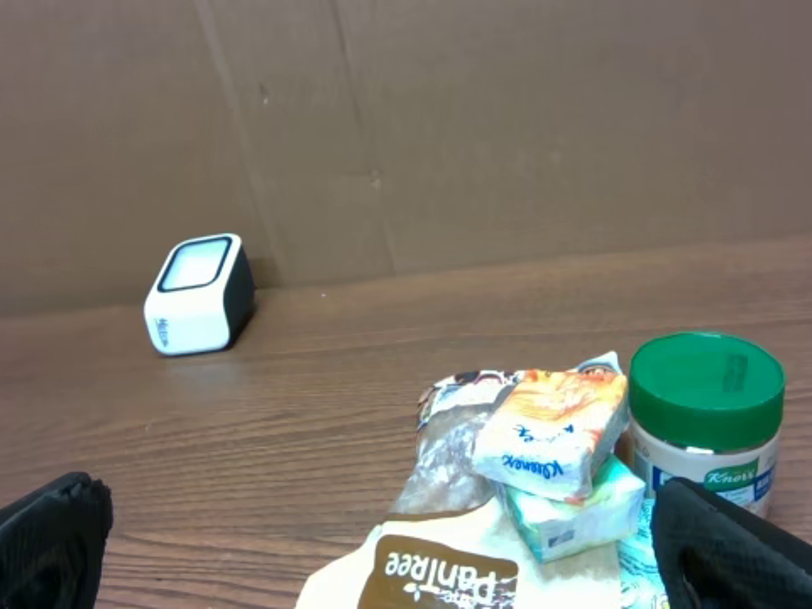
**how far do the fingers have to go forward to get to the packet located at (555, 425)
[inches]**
4.8 inches

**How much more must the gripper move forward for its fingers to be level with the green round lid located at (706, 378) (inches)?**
5.8 inches

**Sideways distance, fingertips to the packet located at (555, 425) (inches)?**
Right 2.8 inches

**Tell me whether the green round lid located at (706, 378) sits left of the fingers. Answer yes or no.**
No

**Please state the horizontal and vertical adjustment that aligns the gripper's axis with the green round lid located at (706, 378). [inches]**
Right 5.8 inches and down 2.6 inches

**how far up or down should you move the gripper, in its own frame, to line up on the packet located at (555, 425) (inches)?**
Down 3.0 inches

